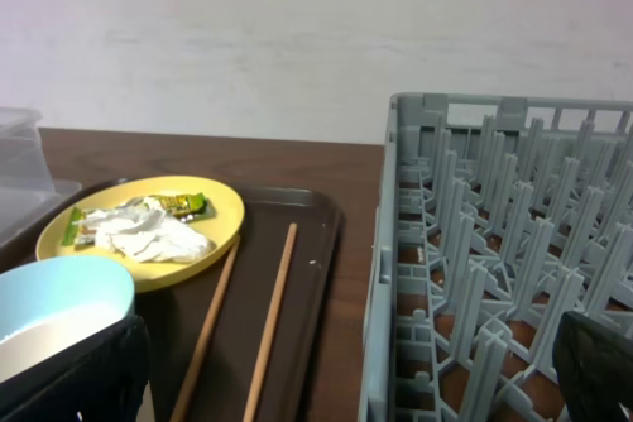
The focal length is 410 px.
**What is the separation between the fingertips and the light blue bowl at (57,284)? (Unit: millimetres) Tell me briefly.**
The light blue bowl is 298 millimetres away.

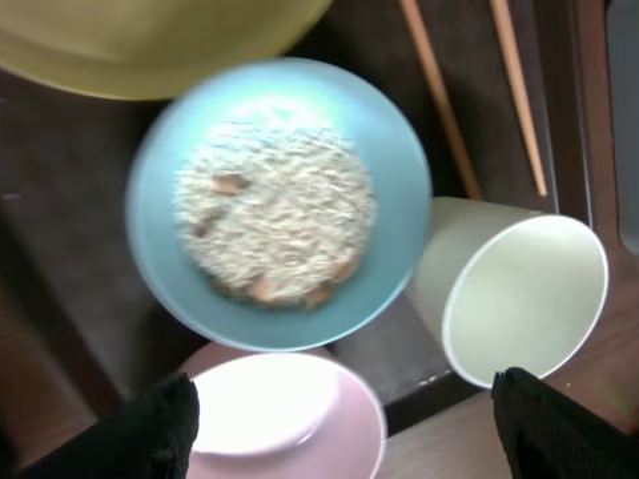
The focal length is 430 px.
**What is the separation between the fingertips and the light blue bowl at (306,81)? (Unit: millimetres) Tell me briefly.**
The light blue bowl is 122 millimetres away.

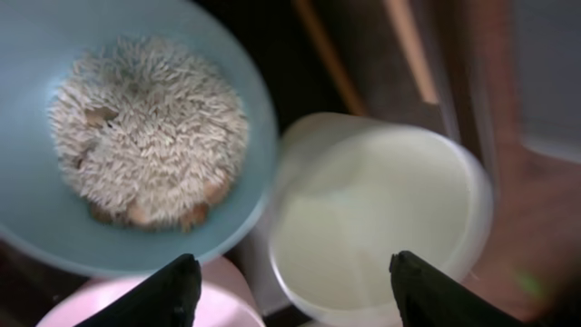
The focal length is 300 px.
**What is the separation between the fingertips and the light blue bowl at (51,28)? (Unit: millimetres) Tell me briefly.**
The light blue bowl is 139 millimetres away.

